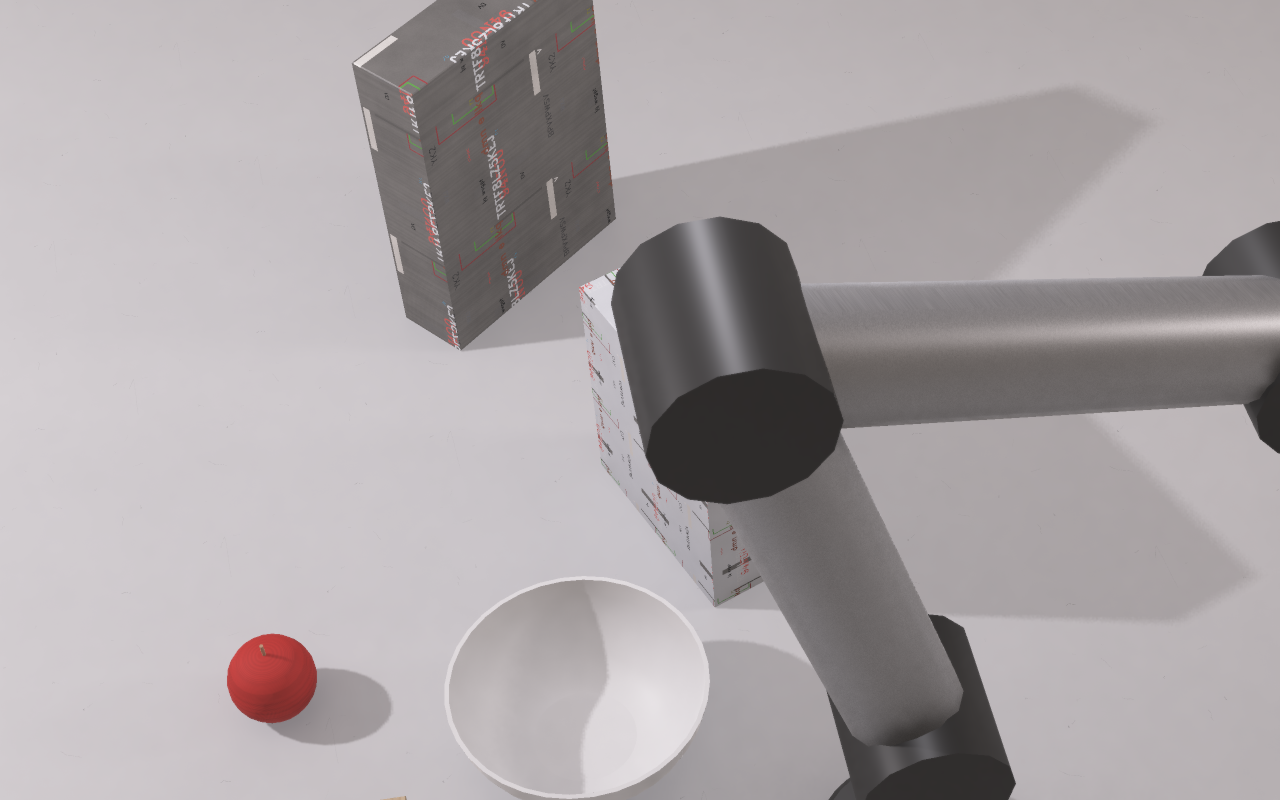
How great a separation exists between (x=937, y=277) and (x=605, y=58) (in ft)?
1.29

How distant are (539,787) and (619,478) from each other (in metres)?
0.26

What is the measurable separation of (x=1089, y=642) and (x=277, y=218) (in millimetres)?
764

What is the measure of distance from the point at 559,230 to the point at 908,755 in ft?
2.17

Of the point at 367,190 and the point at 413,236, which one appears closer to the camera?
the point at 413,236

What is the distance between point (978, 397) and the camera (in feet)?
3.47

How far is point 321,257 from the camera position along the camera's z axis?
5.897 ft

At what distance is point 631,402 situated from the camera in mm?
1497

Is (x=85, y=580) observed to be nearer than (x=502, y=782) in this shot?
No

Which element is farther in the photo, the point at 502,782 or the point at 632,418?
the point at 632,418

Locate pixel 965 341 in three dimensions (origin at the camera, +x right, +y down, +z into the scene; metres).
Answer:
(0.155, -0.028, 1.043)

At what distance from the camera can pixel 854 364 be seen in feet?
3.31

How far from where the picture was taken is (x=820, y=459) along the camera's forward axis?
1.00 metres

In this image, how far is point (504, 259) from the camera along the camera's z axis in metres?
1.70

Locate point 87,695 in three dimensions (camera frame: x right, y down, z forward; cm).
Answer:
(-38.3, 20.5, 152.3)

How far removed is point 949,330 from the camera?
3.412 feet

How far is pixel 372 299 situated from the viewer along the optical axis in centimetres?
176.1

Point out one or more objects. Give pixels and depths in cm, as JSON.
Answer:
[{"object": "bowl", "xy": [577, 690], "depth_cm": 149.2}]
